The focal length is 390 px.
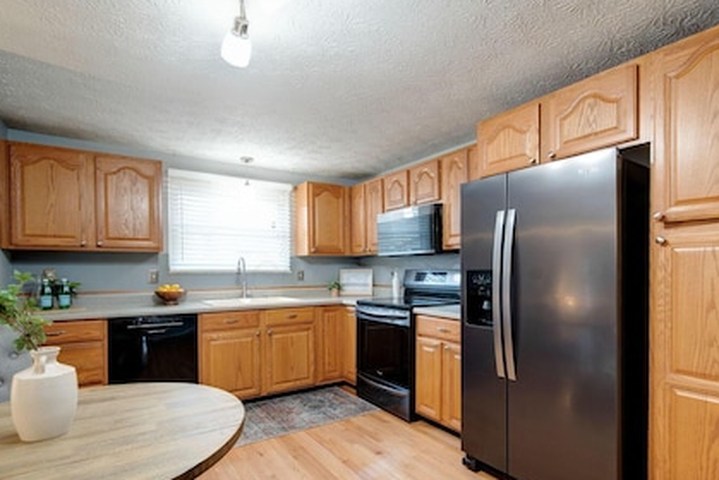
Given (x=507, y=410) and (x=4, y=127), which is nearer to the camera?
(x=507, y=410)

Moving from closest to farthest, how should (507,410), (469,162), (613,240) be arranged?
(613,240), (507,410), (469,162)

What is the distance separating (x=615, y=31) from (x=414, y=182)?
72.7 inches

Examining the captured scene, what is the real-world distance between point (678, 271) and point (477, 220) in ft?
3.12

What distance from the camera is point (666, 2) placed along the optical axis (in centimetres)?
172

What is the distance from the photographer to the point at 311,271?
14.7ft

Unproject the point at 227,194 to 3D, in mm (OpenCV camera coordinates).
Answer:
(-1352, -437, 4047)

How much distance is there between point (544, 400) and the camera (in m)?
1.87

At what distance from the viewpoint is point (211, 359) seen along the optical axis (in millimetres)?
3186

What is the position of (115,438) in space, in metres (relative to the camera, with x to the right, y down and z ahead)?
(-0.67, 0.55, 1.02)

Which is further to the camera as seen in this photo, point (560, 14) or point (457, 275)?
point (457, 275)

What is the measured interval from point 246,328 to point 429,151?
2.37 m

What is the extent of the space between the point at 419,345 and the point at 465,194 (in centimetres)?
122

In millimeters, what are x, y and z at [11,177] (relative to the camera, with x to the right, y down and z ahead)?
(-2471, -424, 2812)

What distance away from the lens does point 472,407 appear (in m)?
2.22

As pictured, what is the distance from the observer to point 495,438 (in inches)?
81.8

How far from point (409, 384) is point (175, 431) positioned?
85.3 inches

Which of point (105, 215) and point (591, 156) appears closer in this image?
point (591, 156)

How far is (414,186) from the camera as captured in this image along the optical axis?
11.7ft

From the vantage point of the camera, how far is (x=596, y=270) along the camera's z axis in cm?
174

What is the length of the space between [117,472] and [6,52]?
2257 millimetres

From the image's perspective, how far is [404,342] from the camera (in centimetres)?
302

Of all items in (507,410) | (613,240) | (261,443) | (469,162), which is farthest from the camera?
(469,162)
